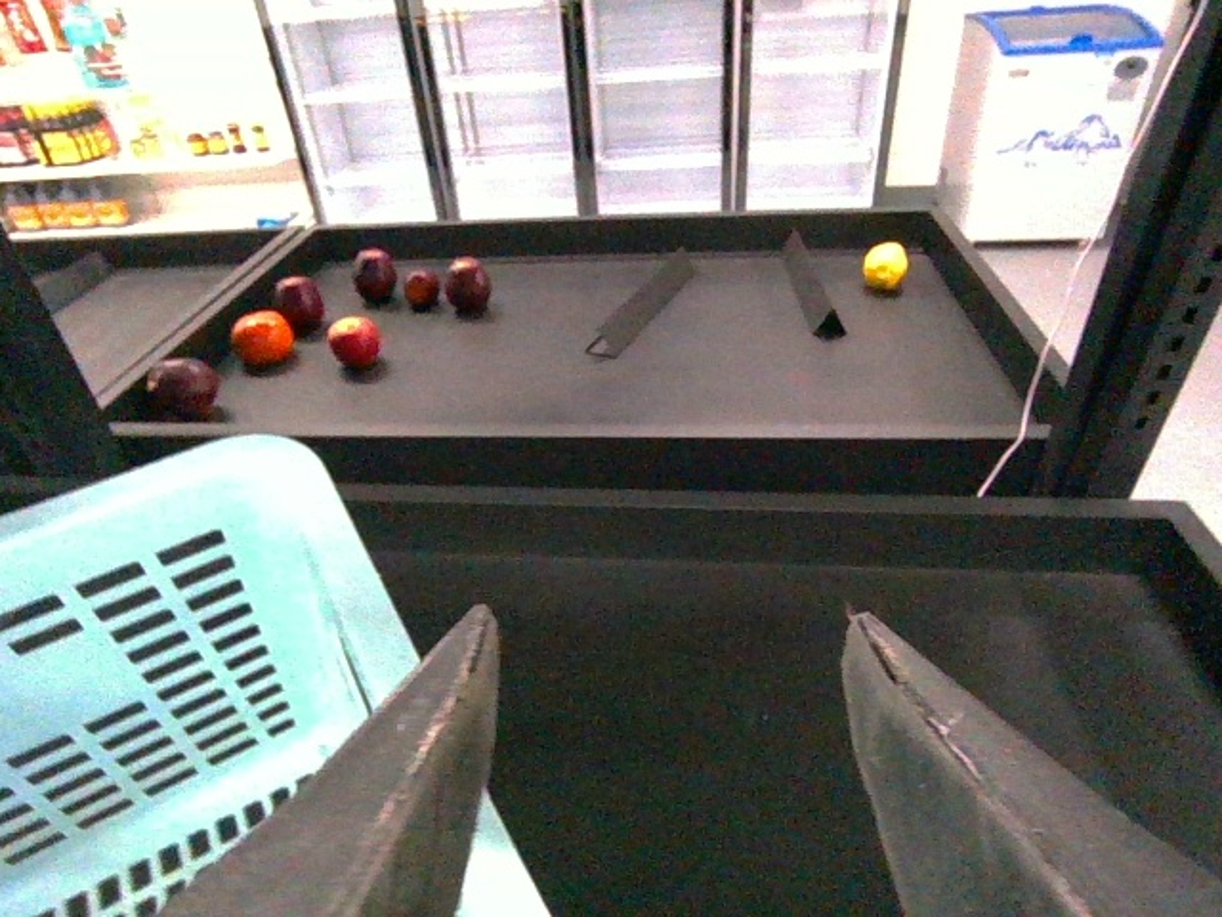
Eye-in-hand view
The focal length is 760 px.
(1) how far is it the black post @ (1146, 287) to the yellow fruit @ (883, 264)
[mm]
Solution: I'd say 608 millimetres.
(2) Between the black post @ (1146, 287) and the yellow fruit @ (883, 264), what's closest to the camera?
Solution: The black post, it seems.
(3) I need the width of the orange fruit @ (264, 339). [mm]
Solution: 89 millimetres
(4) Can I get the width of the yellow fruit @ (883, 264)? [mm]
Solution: I'd estimate 72 millimetres.
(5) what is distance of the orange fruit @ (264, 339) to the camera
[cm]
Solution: About 111.2 centimetres from the camera.
